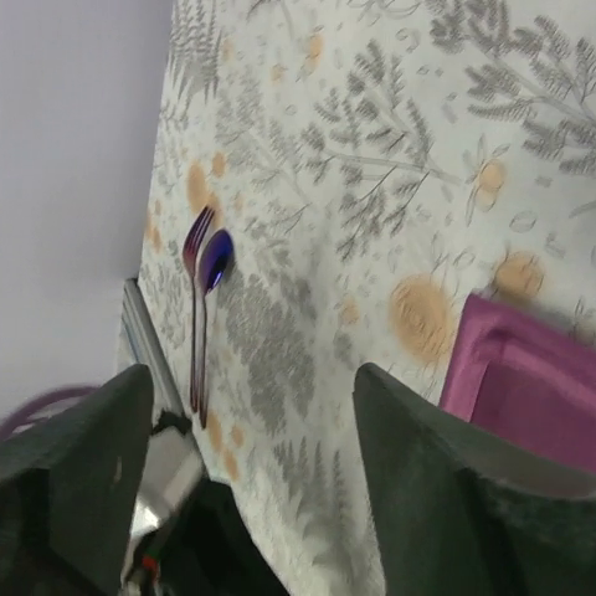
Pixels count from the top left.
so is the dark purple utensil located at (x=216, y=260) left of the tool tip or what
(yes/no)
Yes
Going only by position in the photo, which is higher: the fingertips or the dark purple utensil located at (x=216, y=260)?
The dark purple utensil located at (x=216, y=260)
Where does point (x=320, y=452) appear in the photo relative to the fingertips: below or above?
Below
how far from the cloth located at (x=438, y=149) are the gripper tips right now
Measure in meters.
0.13 m
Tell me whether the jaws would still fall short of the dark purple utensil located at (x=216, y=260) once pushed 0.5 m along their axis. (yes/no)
No
